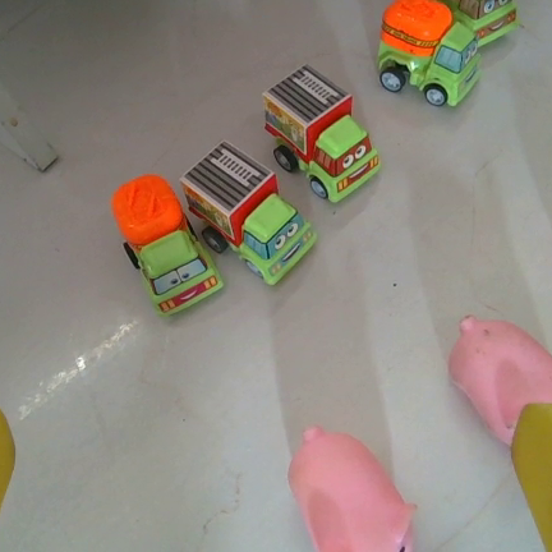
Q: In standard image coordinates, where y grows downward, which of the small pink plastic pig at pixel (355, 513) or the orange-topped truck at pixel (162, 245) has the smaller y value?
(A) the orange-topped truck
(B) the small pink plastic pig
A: A
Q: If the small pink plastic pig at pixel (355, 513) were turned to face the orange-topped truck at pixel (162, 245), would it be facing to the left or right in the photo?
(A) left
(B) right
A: A
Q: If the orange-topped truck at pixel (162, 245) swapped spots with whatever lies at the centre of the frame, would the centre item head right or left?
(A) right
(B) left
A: B
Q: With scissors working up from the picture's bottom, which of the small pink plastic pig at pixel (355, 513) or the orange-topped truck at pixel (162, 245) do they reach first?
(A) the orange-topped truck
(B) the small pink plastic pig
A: B
